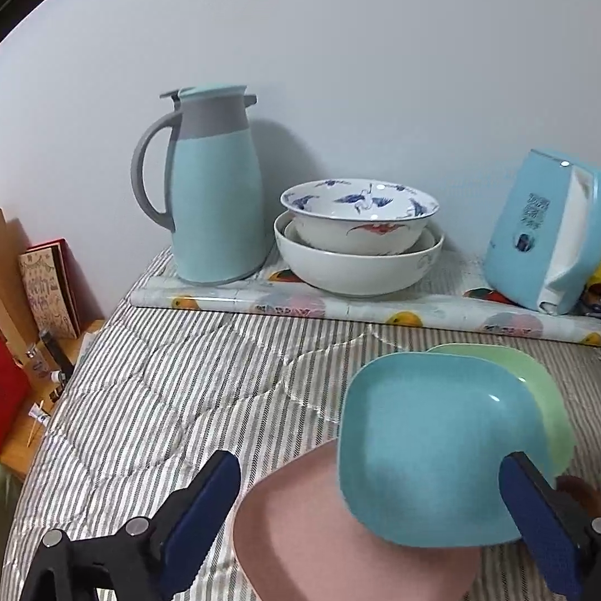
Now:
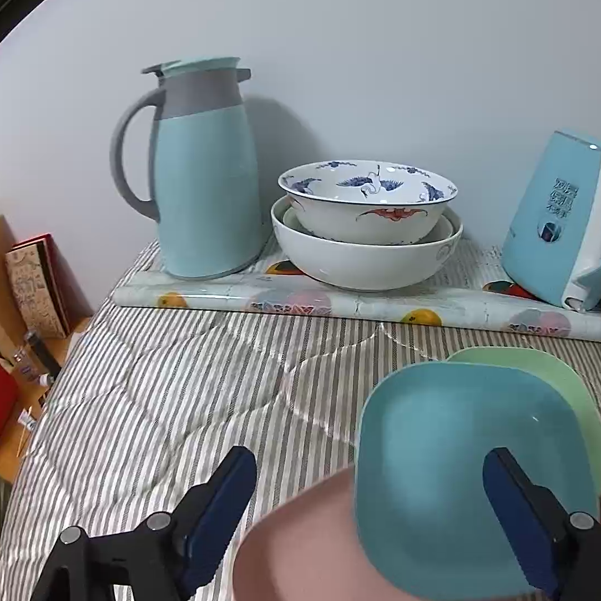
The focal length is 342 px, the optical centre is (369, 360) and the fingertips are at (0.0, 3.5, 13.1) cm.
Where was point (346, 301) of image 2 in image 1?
[338, 304]
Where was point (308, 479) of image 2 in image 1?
[301, 451]
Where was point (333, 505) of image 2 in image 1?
[321, 473]
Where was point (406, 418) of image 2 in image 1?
[384, 399]
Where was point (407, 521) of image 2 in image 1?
[388, 486]
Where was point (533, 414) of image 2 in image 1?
[496, 398]
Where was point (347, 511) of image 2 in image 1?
[333, 479]
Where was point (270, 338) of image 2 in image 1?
[272, 336]
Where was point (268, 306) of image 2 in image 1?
[270, 308]
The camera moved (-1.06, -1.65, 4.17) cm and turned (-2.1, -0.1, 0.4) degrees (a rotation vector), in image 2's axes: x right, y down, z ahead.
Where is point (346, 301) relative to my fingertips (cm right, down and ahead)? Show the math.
Same point in image 1: (338, 304)
Lens distortion: too large to triangulate
Estimated depth ≈ 30.5 cm
Right of the camera = (x - centre x) × depth / focal length = (346 - 369) × 30.5 / 342 = -2.1 cm
Down from the camera = (y - centre y) × depth / focal length = (301 - 360) × 30.5 / 342 = -5.3 cm
From the fingertips = (right, down, depth) - fingertips = (-2.1, -5.3, 30.5) - (0.0, 3.5, 13.1) = (-2.1, -8.8, 17.4) cm
Between the fingers? no
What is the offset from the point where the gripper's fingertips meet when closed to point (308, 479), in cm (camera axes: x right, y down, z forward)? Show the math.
Same point in image 1: (301, 451)
Lens distortion: small
Without the rotation = (301, 451) rotated by (2.1, 0.1, -0.4) degrees = (303, 438)
Disparity in y = 438 - 479 = -41 px
Pixels from centre = 438 - 360 = 78 px
Depth = (focal length × move down - pixels from centre × move ahead) / disparity = (342 × (-1.65) - 78 × 4.17) / (-41) = (-564.3 - 325.26) / (-41) = -889.56 / (-41) = 21.7 cm
Right of the camera ≈ -4.1 cm
Down from the camera ≈ 7.9 cm
From the fingertips = (right, down, depth) - fingertips = (-4.1, 7.9, 21.7) - (0.0, 3.5, 13.1) = (-4.1, 4.4, 8.6) cm
Between the fingers? no
